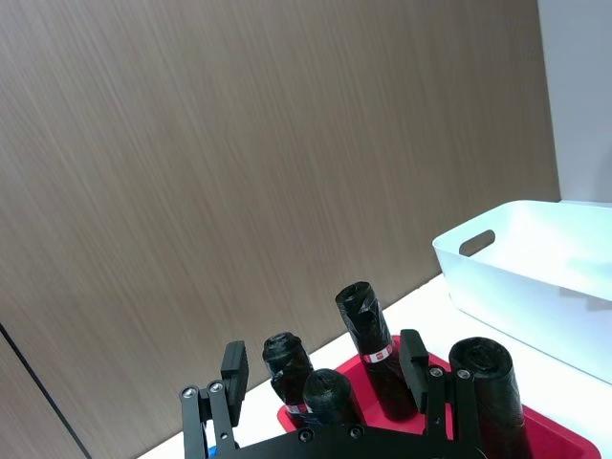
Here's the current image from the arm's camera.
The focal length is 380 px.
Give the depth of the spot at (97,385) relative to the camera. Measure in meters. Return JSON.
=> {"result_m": 0.480}
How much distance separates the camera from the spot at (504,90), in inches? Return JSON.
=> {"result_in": 28.3}
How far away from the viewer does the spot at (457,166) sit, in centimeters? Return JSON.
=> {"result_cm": 69.5}
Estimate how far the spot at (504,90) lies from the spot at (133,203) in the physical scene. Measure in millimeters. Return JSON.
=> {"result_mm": 686}
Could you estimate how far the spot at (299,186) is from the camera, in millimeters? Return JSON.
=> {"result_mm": 568}
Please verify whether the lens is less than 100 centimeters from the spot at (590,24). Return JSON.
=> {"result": true}
